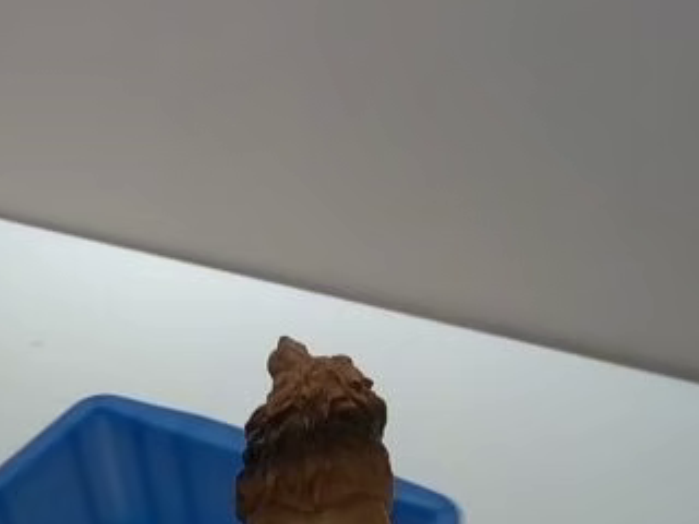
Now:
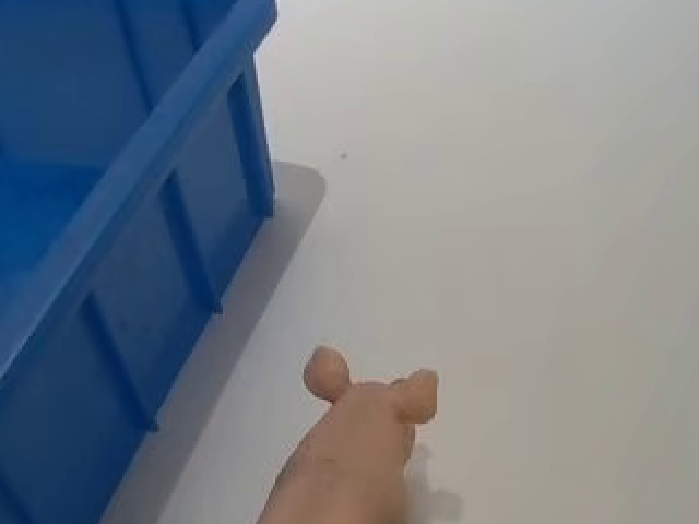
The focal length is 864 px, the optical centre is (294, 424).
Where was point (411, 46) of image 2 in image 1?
[544, 507]
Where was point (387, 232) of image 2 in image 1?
out of view
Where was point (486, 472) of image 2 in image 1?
out of view
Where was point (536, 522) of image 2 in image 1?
out of view
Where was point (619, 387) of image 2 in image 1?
out of view
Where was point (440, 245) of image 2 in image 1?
out of view
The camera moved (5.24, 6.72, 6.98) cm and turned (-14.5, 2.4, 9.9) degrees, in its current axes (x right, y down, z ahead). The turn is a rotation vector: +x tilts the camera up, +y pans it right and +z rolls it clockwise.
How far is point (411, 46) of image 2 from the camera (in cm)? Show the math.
Match in image 1: (544, 507)
Lens distortion: small
Without the rotation = (544, 507) rotated by (14.5, -2.4, -9.9) degrees = (500, 247)
Shift in y = 247 - 46 = 201 px
Pixels from centre = 247 - 424 = -177 px
Depth = (focal length · move down - pixels from centre · move ahead) / shift = (864 · 6.72 - (-177) · 6.98) / 201 = (5806.08 - (-1235.46)) / 201 = 7041.54 / 201 = 35.0 cm
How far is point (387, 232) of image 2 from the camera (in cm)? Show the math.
Match in image 1: out of view, so can't triangulate
Estimated depth ≈ 28.1 cm
